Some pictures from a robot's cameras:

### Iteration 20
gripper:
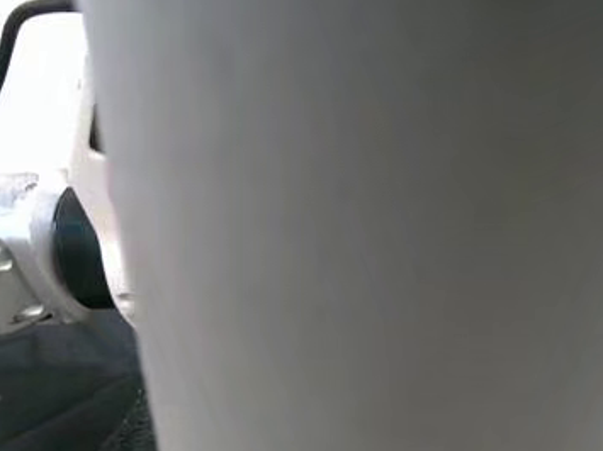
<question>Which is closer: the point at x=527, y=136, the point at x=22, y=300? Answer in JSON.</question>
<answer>{"answer": "point at x=527, y=136"}</answer>
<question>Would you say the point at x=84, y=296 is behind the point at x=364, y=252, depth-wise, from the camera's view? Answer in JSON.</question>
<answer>{"answer": true}</answer>
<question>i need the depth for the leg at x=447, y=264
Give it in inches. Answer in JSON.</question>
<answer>{"answer_in": 1.7}</answer>
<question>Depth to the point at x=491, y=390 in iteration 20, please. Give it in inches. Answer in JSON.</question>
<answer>{"answer_in": 1.8}</answer>

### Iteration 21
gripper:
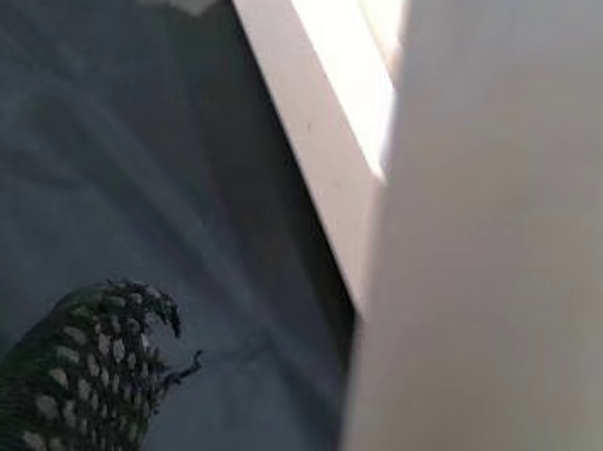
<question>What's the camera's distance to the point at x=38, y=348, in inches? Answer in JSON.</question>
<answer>{"answer_in": 2.8}</answer>

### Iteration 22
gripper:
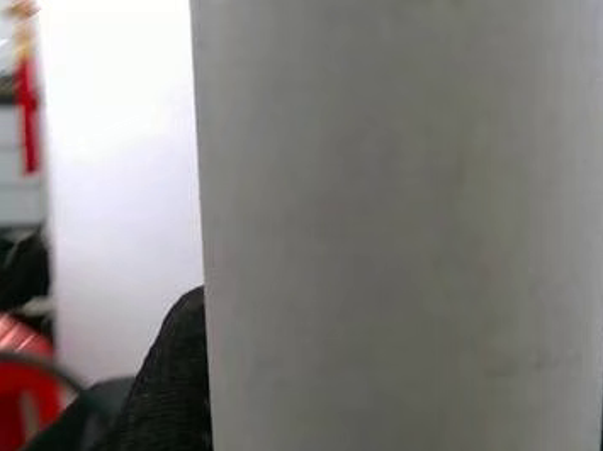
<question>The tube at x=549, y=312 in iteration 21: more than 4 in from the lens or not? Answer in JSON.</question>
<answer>{"answer": false}</answer>
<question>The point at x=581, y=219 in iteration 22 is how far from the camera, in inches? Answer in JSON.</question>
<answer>{"answer_in": 2.2}</answer>
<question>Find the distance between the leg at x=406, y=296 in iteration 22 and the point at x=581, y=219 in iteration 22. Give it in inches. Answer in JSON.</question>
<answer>{"answer_in": 0.6}</answer>
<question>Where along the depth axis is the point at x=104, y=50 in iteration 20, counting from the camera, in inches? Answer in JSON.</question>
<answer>{"answer_in": 1.9}</answer>
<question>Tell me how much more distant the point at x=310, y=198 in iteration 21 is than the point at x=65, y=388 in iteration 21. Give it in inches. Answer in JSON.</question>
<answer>{"answer_in": 9.0}</answer>
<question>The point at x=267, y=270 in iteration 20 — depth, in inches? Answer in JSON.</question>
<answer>{"answer_in": 1.8}</answer>
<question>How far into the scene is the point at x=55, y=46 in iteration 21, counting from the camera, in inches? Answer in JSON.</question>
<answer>{"answer_in": 11.0}</answer>
